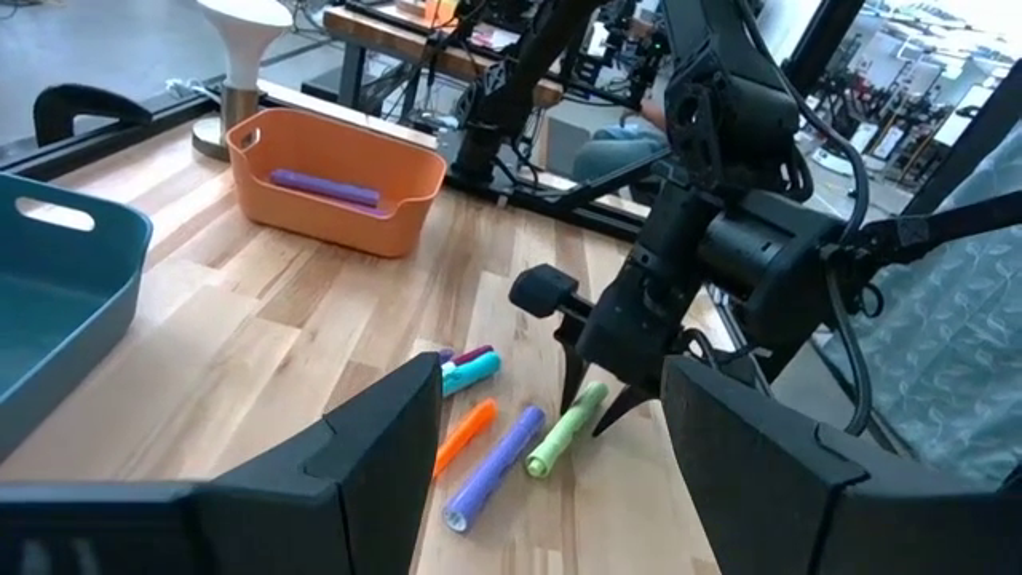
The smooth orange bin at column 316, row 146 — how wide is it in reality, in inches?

7

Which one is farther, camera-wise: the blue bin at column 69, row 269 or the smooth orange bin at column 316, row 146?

smooth orange bin

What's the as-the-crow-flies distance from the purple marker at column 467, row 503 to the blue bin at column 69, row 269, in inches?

13

